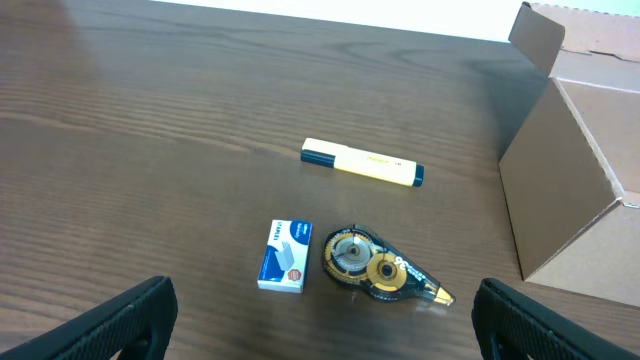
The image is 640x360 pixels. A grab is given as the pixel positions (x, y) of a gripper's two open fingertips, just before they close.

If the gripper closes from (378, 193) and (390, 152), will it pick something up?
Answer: Yes

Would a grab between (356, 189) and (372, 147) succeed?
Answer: Yes

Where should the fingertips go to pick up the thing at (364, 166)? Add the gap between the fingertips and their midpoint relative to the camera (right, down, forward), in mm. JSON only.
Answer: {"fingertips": [[354, 189], [367, 145]], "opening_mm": 64, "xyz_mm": [38, -14, 314]}

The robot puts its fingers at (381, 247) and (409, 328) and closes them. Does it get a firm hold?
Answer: No

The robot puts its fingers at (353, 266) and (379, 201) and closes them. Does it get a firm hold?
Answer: No

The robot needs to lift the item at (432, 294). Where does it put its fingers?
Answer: [[360, 307], [391, 232]]

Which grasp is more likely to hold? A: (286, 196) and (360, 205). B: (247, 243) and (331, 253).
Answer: B

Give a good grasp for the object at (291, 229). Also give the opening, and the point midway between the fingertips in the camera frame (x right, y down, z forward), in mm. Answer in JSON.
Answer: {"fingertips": [[251, 254], [322, 263]], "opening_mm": 53, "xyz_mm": [-26, 58, 241]}

